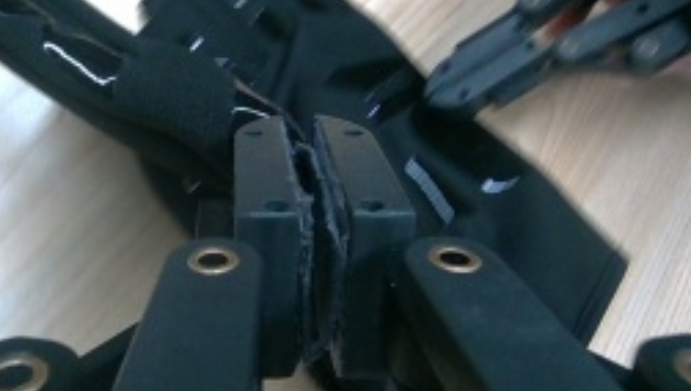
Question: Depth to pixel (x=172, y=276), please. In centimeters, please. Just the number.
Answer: 7.1

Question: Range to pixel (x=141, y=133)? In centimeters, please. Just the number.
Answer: 12.3

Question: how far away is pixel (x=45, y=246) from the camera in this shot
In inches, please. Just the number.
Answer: 6.3

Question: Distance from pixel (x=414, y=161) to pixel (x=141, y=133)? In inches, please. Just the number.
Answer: 4.7

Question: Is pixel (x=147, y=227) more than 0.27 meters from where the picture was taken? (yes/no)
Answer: No.

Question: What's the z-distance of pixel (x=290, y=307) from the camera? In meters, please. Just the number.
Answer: 0.084

